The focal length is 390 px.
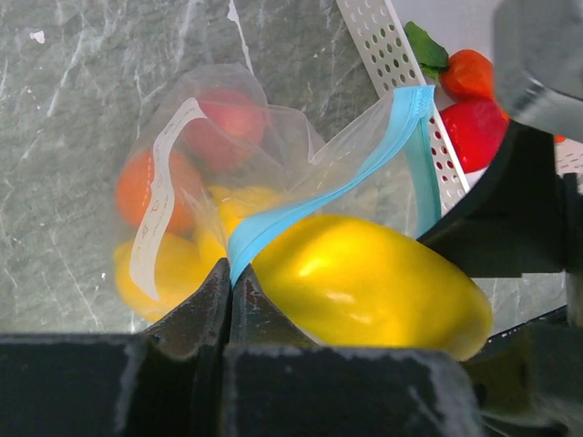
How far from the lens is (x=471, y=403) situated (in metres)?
0.033

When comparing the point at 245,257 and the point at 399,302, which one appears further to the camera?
the point at 399,302

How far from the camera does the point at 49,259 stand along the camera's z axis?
338mm

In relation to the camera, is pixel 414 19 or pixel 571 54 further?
pixel 414 19

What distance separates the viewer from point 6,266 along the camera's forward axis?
327 millimetres

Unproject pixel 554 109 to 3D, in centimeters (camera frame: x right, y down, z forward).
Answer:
(5.0, -2.1, 8.0)

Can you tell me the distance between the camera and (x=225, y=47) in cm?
37.6

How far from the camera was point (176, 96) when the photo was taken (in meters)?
0.364

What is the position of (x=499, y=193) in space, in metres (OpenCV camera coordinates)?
(0.080, -0.010, 0.160)

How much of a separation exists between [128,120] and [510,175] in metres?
0.315

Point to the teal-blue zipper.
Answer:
(322,196)

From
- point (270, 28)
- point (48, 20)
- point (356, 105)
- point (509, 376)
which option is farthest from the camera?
point (356, 105)

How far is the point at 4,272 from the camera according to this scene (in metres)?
0.327

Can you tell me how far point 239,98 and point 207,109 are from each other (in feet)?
0.111

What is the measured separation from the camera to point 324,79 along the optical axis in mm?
408

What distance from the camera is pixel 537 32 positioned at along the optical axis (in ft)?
0.255

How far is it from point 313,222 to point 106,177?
0.839ft

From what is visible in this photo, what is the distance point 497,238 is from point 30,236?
1.178 feet
